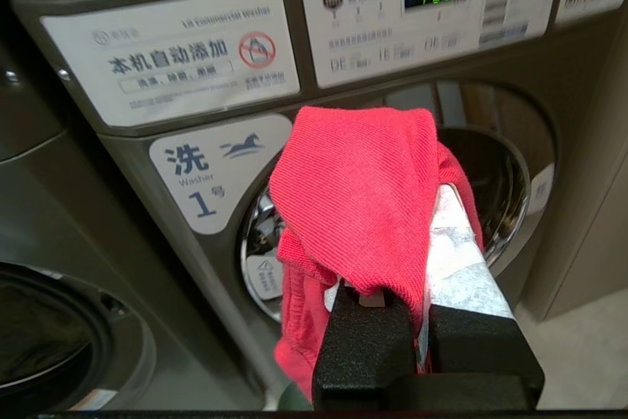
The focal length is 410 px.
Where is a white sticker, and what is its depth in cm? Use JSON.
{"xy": [170, 59], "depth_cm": 35.8}
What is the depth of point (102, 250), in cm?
50.1
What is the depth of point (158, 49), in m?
0.351
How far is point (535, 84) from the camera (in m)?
0.531
